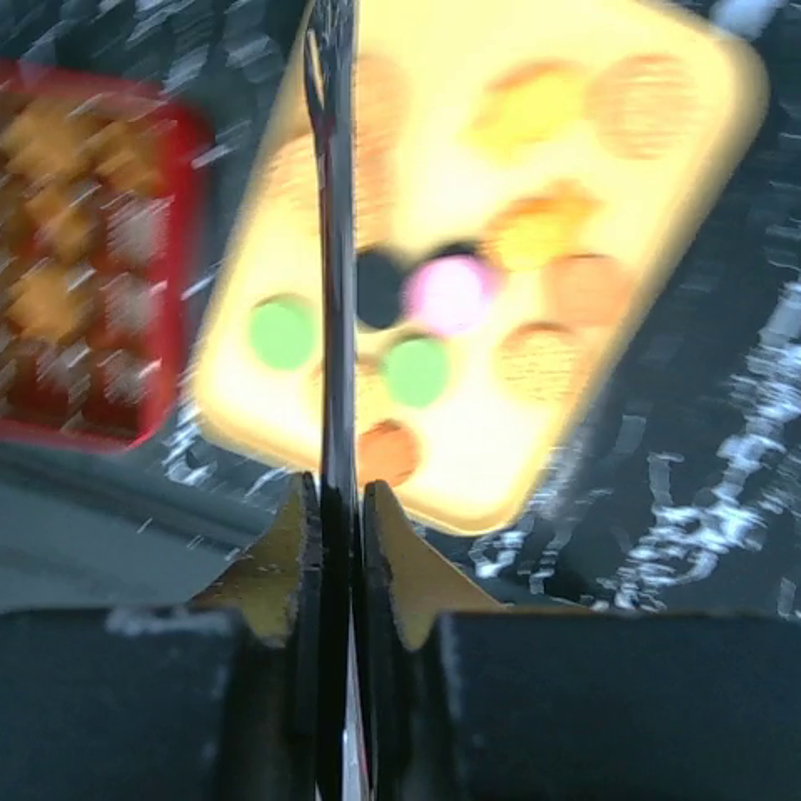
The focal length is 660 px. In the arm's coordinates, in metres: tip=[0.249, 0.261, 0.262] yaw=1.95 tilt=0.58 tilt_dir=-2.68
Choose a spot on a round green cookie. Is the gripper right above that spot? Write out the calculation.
Round green cookie: at (418, 362)
Where the gripper would land: (374, 324)
Offset right in the picture ≈ 0.025 m
Offset up in the picture ≈ -0.023 m
Picture right, in the arm's axes = (cos(yaw), sin(yaw)) = (cos(1.95), sin(1.95)) = (-0.370, 0.929)
Picture up, in the arm's axes = (-sin(yaw), cos(yaw)) = (-0.929, -0.370)
Move = offset right × picture right + offset up × picture up = 0.025 × (-0.370, 0.929) + (-0.023) × (-0.929, -0.370) = (0.012, 0.032) m
New position = tip + move = (0.249, 0.261) + (0.012, 0.032) = (0.261, 0.293) m
Length of the move = √(0.012² + 0.032²) = 0.034 m
Lined up (within 0.02 m)? 0.034 ≥ 0.02, so no
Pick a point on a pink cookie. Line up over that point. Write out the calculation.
Pink cookie: at (451, 291)
Where the gripper would land: (374, 324)
Offset right in the picture ≈ 0.043 m
Offset up in the picture ≈ 0.019 m
Picture right, in the arm's axes = (cos(yaw), sin(yaw)) = (cos(1.95), sin(1.95)) = (-0.370, 0.929)
Picture up, in the arm's axes = (-sin(yaw), cos(yaw)) = (-0.929, -0.370)
Move = offset right × picture right + offset up × picture up = 0.043 × (-0.370, 0.929) + 0.019 × (-0.929, -0.370) = (-0.034, 0.033) m
New position = tip + move = (0.249, 0.261) + (-0.034, 0.033) = (0.215, 0.294) m
Length of the move = √((-0.034)² + 0.033²) = 0.047 m
Lined up before moving (within 0.02 m)? 0.047 ≥ 0.02, so no
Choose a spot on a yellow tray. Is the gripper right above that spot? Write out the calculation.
Yellow tray: at (566, 137)
Where the gripper would land: (374, 324)
Offset right in the picture ≈ 0.103 m
Offset up in the picture ≈ 0.100 m
Picture right, in the arm's axes = (cos(yaw), sin(yaw)) = (cos(1.95), sin(1.95)) = (-0.370, 0.929)
Picture up, in the arm's axes = (-sin(yaw), cos(yaw)) = (-0.929, -0.370)
Move = offset right × picture right + offset up × picture up = 0.103 × (-0.370, 0.929) + 0.100 × (-0.929, -0.370) = (-0.131, 0.059) m
New position = tip + move = (0.249, 0.261) + (-0.131, 0.059) = (0.118, 0.320) m
Length of the move = √((-0.131)² + 0.059²) = 0.144 m
Lined up (within 0.02 m)? 0.144 ≥ 0.02, so no
